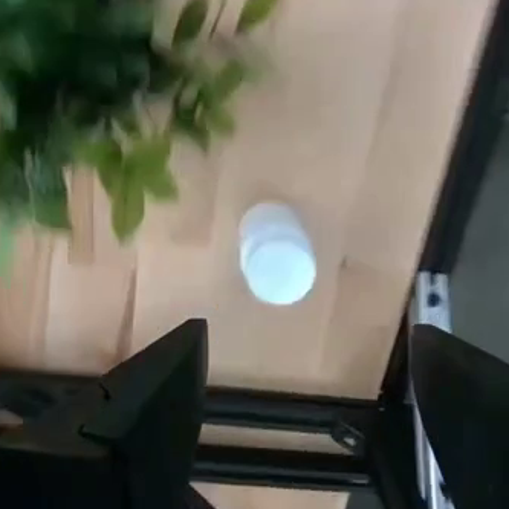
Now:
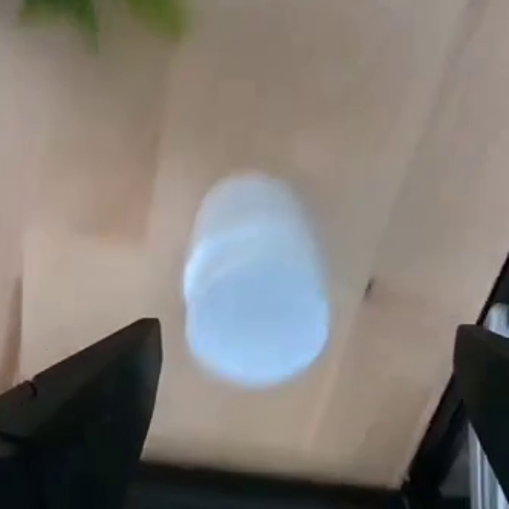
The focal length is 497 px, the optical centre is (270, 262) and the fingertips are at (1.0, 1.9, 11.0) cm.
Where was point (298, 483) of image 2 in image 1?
[312, 396]
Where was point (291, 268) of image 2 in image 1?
[296, 247]
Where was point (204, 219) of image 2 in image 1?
[245, 228]
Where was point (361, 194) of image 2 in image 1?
[333, 209]
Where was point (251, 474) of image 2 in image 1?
[279, 393]
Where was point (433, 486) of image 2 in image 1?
[398, 400]
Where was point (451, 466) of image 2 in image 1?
[406, 391]
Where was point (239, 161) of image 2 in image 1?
[263, 194]
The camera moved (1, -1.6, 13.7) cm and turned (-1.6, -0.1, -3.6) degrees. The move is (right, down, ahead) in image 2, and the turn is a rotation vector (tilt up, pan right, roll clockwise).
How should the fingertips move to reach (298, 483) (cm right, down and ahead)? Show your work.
In image 1: (312, 396)
Lens distortion: small
Without the rotation = (312, 396) rotated by (1.6, 0.1, 3.6) degrees = (305, 384)
Disparity in y = 384 - 483 = -99 px
Pixels from centre = 384 - 262 = 122 px
Depth = (focal length * move down - pixels from centre * move ahead) / disparity = (497 * (-1.6) - 122 * 13.7) / (-99) = (-795.2 - 1671.4) / (-99) = -2466.6 / (-99) = 24.9 cm
Right of the camera = (x - centre x) * depth / focal length = (298 - 270) * 24.9 / 497 = 1.4 cm
Down from the camera = (y - centre y) * depth / focal length = (483 - 262) * 24.9 / 497 = 11.1 cm
Offset = (right, down, depth) - fingertips = (1.4, 11.1, 24.9) - (1.0, 1.9, 11.0) = (0.4, 9.2, 13.9) cm
Is that point where the fingertips would close? no
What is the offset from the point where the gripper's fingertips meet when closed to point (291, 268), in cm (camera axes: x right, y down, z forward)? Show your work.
In image 1: (296, 247)
Lens distortion: small
Without the rotation = (296, 247) rotated by (1.6, 0.1, 3.6) degrees = (298, 235)
Disparity in y = 235 - 268 = -33 px
Pixels from centre = 235 - 262 = -27 px
Depth = (focal length * move down - pixels from centre * move ahead) / disparity = (497 * (-1.6) - (-27) * 13.7) / (-33) = (-795.2 - (-369.9)) / (-33) = -425.3 / (-33) = 12.9 cm
Right of the camera = (x - centre x) * depth / focal length = (291 - 270) * 12.9 / 497 = 0.5 cm
Down from the camera = (y - centre y) * depth / focal length = (268 - 262) * 12.9 / 497 = 0.2 cm
Offset = (right, down, depth) - fingertips = (0.5, 0.2, 12.9) - (1.0, 1.9, 11.0) = (-0.5, -1.7, 1.9) cm
Is that point where the fingertips would close? no
